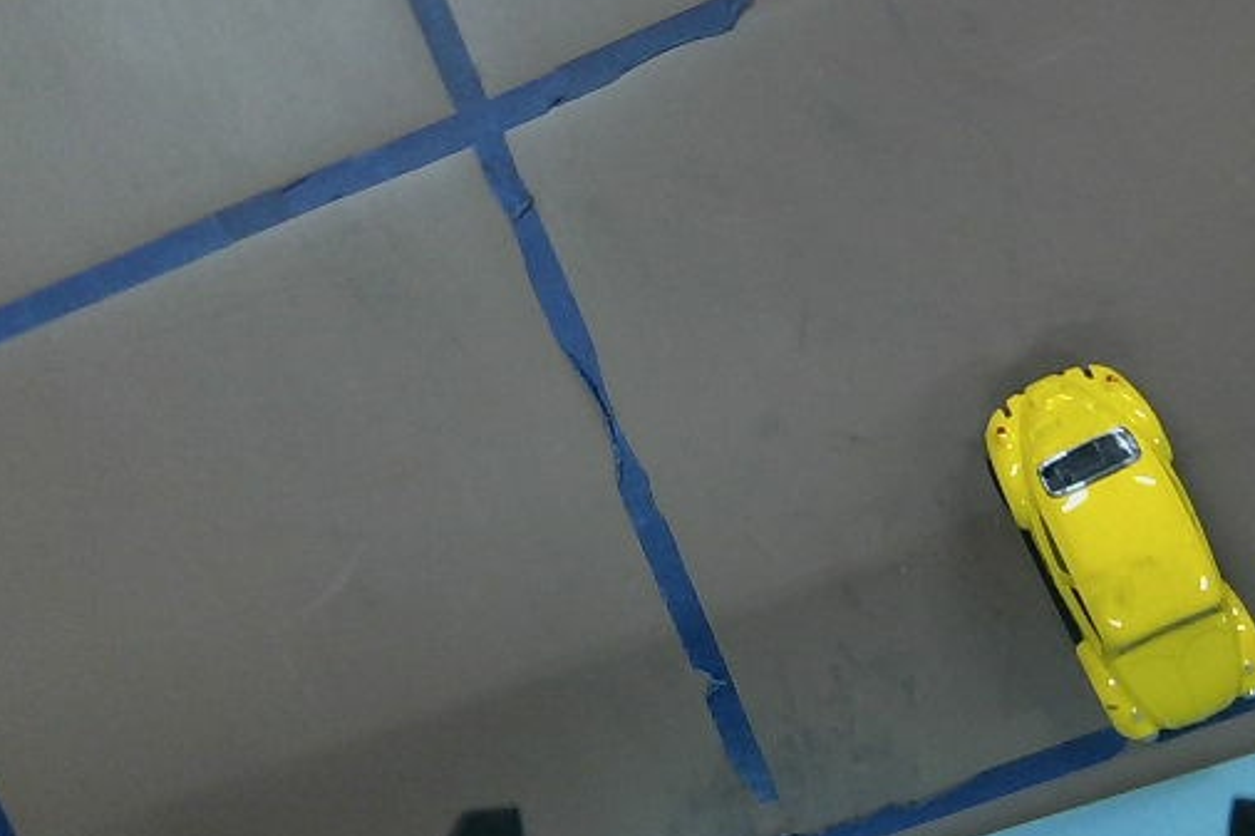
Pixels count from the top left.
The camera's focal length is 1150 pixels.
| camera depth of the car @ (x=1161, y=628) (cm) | 30 |
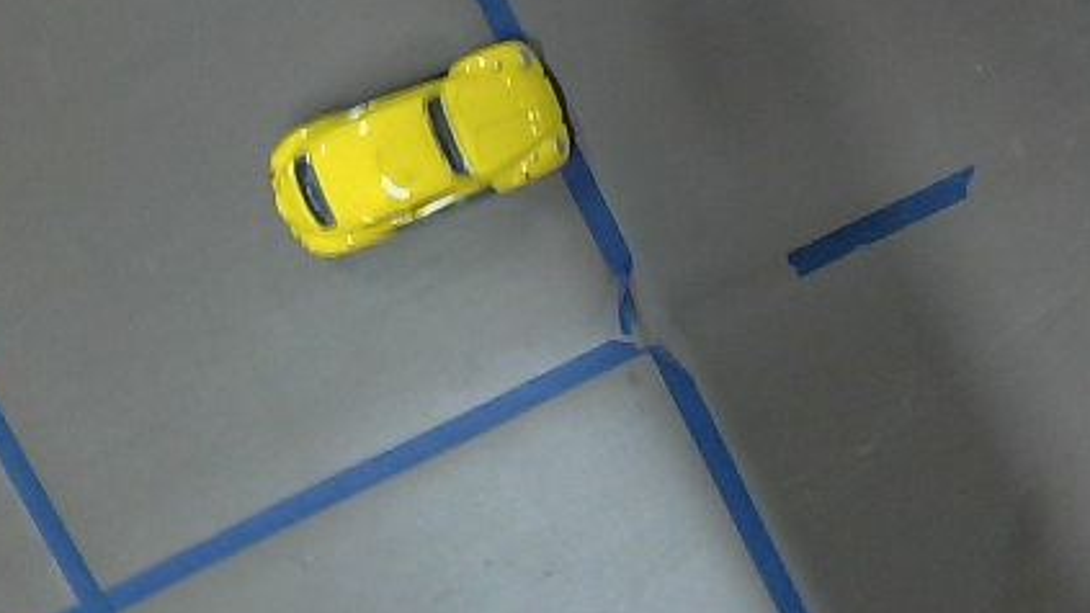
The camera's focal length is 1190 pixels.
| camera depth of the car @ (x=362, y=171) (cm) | 40 |
